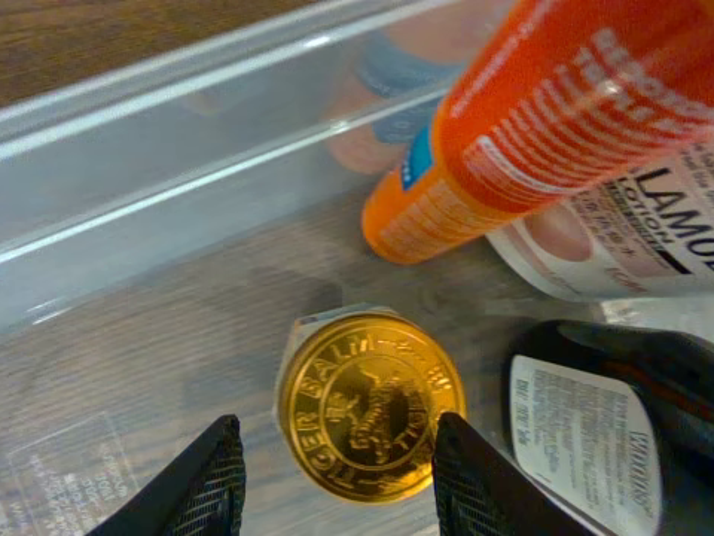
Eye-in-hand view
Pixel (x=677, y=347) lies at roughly 112 millimetres from the camera.
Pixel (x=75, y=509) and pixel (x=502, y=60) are 164 millimetres apart.
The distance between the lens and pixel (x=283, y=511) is 152 millimetres.
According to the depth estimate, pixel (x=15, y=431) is 141 millimetres from the camera.
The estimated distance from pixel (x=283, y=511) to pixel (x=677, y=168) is 141 millimetres.
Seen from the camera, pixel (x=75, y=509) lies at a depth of 142 millimetres.
